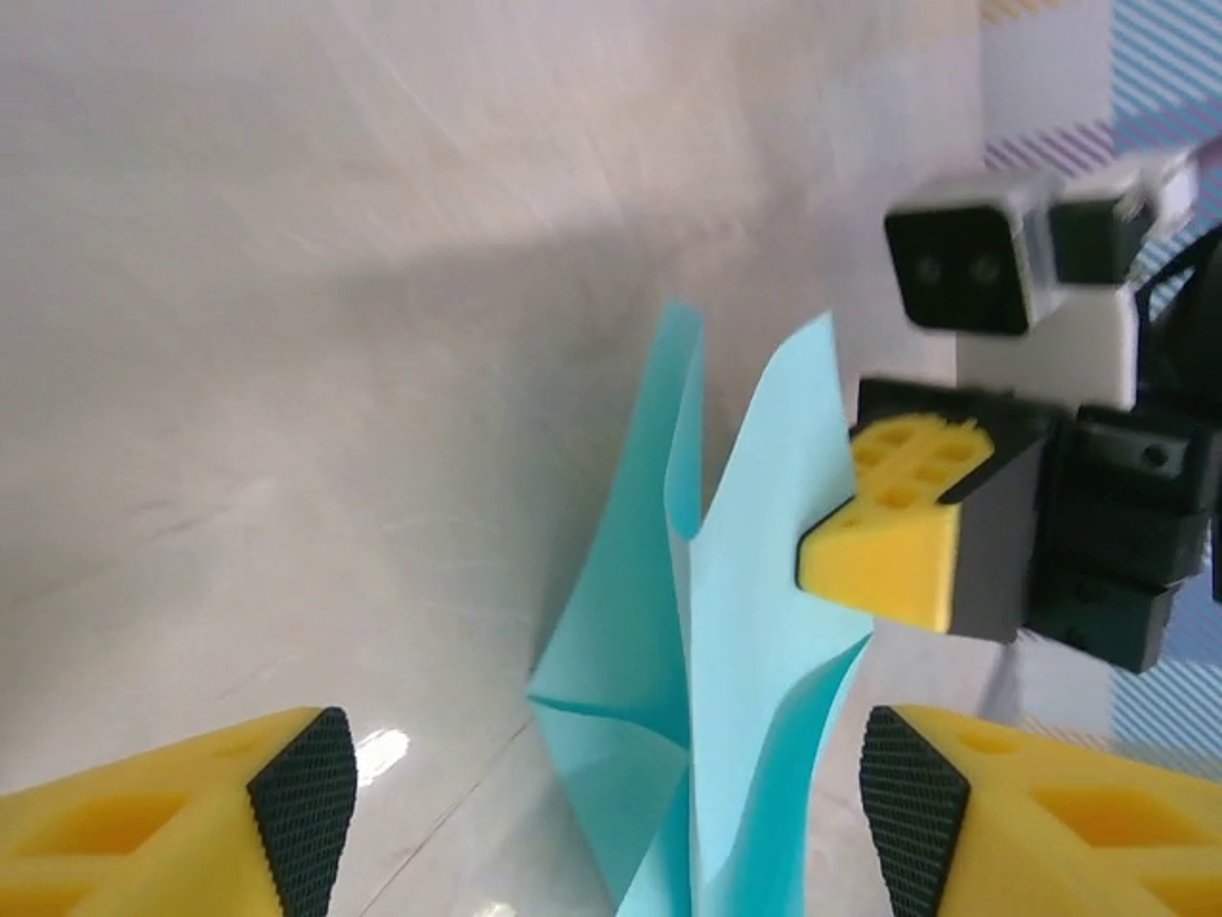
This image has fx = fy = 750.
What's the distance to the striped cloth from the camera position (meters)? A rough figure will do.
Approx. 0.56 m
